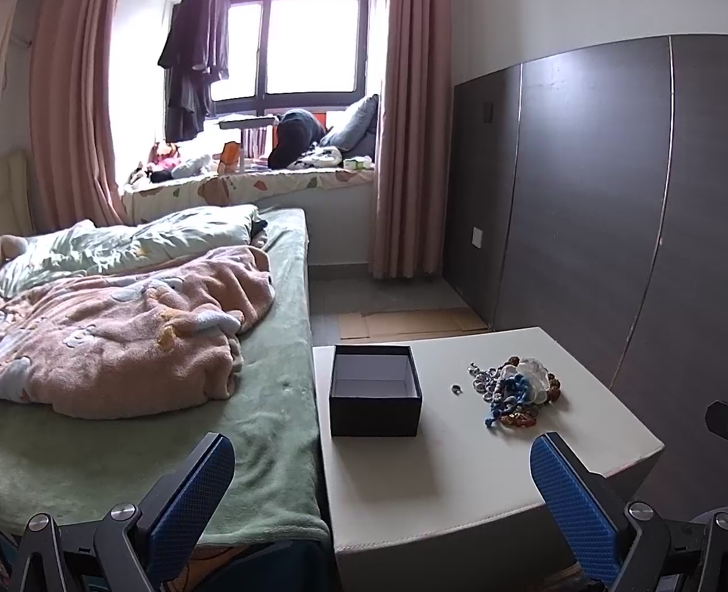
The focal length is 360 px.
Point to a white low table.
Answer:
[435, 485]

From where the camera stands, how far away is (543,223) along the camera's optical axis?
1.120 m

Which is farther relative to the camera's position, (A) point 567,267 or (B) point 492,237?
(B) point 492,237

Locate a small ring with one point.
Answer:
(457, 389)

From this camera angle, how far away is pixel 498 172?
1400 millimetres

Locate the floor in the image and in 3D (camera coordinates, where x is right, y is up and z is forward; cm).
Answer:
[375, 295], at (6.3, 0.3, 191.1)

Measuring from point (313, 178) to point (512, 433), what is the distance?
175.1 cm

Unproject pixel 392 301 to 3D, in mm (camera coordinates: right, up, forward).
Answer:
(148, -30, 1842)

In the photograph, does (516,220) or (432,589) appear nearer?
(432,589)

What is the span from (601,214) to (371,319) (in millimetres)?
1099

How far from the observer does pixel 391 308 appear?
176.0 centimetres

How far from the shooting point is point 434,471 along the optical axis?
343mm

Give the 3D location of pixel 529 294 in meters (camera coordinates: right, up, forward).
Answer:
(0.623, 0.016, 1.238)

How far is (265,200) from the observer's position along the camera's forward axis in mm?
1865

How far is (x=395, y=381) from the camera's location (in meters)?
0.406

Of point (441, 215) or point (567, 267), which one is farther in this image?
point (441, 215)

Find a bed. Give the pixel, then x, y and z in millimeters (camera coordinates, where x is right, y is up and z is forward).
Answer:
(276, 421), at (-109, -152, 410)

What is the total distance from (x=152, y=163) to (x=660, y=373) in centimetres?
296.5

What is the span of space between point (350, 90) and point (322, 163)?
1.064 m

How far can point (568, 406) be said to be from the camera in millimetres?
427

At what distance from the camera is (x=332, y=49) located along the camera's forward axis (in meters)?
2.378
